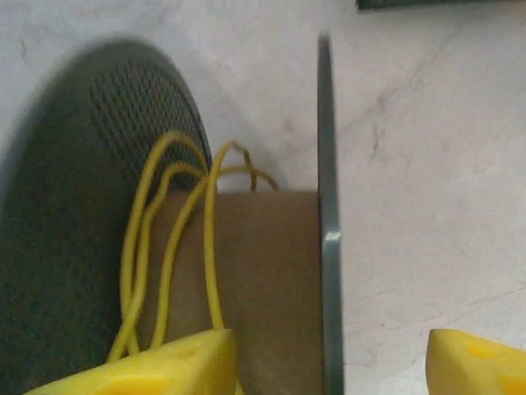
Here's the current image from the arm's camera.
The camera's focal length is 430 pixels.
**Question:** If a level laser beam moves downward across the image from its top, which of the cardboard core seen at x=274, y=319 or the perforated grey spool seen at x=60, y=200 does it cross first?
**Answer:** the perforated grey spool

**Question:** Which side of the cardboard core seen at x=274, y=319 is the inner side, facing the perforated grey spool seen at x=60, y=200, in the image, right or left?
**Answer:** left

**Question:** Viewed from the camera, which direction does the perforated grey spool seen at x=60, y=200 move if it trades places with the cardboard core seen at x=274, y=319: right or left?
**Answer:** right

